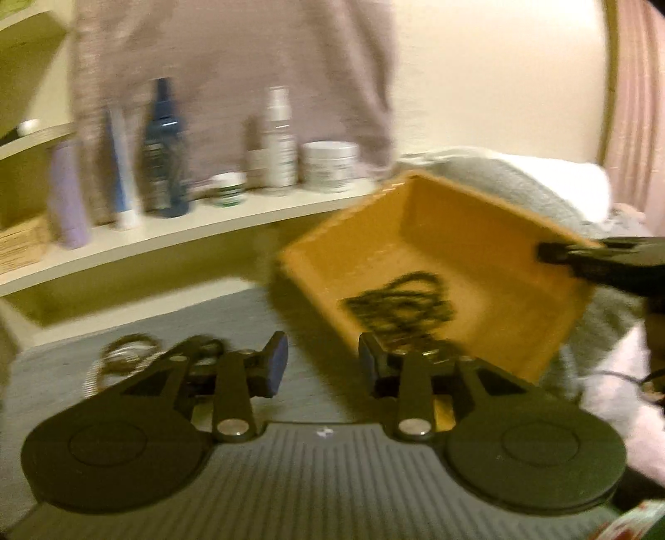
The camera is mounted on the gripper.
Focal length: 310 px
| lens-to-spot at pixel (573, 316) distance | 170 mm |
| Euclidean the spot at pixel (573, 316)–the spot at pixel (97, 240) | 428 mm |
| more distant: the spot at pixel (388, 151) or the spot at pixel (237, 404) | The spot at pixel (388, 151) |
